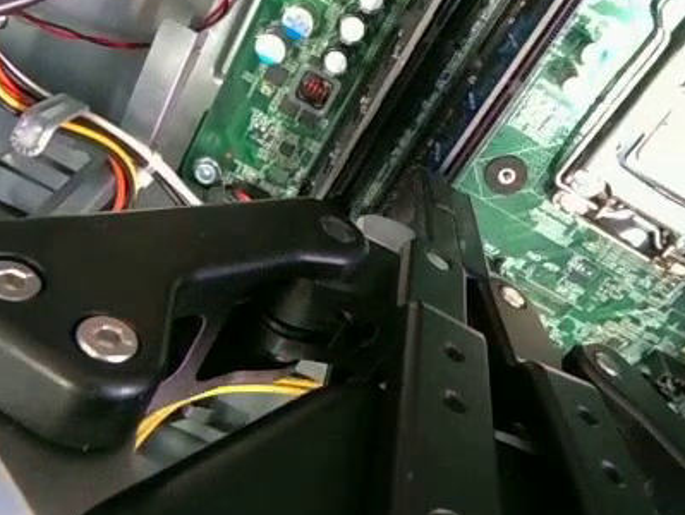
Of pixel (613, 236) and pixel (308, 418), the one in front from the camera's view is pixel (308, 418).
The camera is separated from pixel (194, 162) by 0.197 m.
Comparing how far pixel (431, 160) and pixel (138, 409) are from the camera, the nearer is pixel (138, 409).
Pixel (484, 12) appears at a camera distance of 0.163 m.
